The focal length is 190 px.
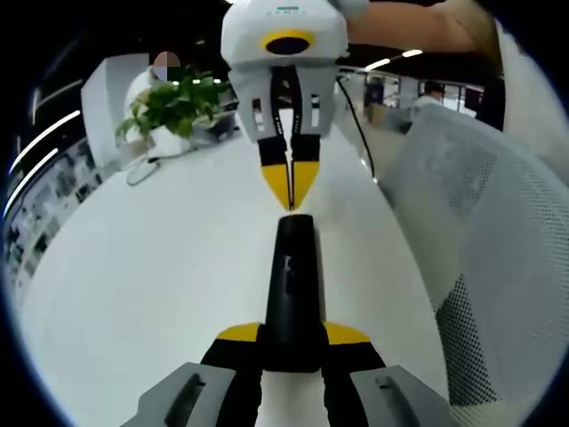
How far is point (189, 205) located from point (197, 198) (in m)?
0.020

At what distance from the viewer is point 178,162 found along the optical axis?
477 mm

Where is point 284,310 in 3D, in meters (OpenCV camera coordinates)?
(-0.007, 0.051, 0.113)

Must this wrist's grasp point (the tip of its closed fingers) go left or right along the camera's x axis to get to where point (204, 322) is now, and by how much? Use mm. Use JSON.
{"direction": "left", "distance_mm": 72}

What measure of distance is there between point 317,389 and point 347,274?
0.099 m

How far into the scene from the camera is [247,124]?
0.411 ft

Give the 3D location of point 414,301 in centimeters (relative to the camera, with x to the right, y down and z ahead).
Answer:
(10.2, 6.0, 12.9)

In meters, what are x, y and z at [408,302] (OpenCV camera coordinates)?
(0.095, 0.061, 0.129)

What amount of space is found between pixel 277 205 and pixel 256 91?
0.499 feet

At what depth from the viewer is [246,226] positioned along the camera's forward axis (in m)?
0.217

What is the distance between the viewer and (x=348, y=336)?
86mm

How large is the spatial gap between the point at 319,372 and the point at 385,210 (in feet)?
0.663

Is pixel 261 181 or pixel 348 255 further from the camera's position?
pixel 261 181

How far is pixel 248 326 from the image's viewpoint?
0.094m

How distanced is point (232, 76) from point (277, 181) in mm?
97

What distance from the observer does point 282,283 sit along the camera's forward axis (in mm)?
140

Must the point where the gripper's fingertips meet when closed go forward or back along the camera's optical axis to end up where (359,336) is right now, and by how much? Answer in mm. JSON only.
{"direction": "back", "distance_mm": 40}

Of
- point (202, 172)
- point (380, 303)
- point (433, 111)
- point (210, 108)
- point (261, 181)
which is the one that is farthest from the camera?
point (210, 108)

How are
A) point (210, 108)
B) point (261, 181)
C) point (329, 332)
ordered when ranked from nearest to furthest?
point (329, 332) → point (261, 181) → point (210, 108)

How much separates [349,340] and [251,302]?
8.8 centimetres

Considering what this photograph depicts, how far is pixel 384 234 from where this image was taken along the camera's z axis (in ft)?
0.631

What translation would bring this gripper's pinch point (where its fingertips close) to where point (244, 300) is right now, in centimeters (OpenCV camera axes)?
(-3.9, 0.7, 2.1)

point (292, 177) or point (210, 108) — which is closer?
point (292, 177)

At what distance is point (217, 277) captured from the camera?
16.2 centimetres

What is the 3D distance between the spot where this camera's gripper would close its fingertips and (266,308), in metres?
0.027

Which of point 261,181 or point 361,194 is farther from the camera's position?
point 261,181

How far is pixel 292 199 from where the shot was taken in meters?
0.165
